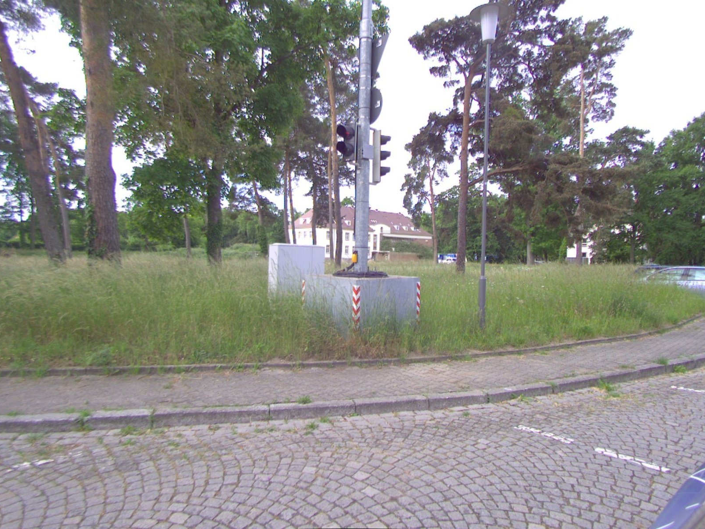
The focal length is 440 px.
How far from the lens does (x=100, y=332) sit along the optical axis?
5821mm

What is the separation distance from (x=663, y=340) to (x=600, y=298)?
1397 millimetres

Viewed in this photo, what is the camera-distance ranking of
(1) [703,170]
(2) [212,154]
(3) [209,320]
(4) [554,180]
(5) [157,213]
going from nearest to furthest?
(3) [209,320]
(2) [212,154]
(5) [157,213]
(4) [554,180]
(1) [703,170]

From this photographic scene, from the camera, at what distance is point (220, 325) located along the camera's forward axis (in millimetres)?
6337

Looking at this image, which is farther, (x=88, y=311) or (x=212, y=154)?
(x=212, y=154)

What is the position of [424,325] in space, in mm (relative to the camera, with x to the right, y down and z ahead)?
(1144, 934, 6972)

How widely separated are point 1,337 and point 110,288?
1427mm

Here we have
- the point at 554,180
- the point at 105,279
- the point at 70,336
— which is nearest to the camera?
the point at 70,336

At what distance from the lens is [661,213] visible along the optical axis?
3089 inches

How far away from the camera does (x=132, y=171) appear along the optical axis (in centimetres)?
1539

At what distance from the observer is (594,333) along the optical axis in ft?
26.3

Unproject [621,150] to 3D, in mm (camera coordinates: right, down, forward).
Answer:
(35543, -14535, 57486)

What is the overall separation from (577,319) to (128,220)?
16.8 m

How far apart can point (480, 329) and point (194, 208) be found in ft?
54.1

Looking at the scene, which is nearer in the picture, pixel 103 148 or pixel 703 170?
pixel 103 148

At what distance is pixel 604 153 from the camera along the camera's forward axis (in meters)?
57.5

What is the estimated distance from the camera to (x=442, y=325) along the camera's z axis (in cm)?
690

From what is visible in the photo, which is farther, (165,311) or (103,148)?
(103,148)

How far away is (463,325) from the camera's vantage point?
722 centimetres

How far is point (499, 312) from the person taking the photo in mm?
7759

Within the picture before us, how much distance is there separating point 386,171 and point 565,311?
4.45m

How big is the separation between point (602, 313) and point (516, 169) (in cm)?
1207

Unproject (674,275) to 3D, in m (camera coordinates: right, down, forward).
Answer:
(9.36, 0.30, 12.72)
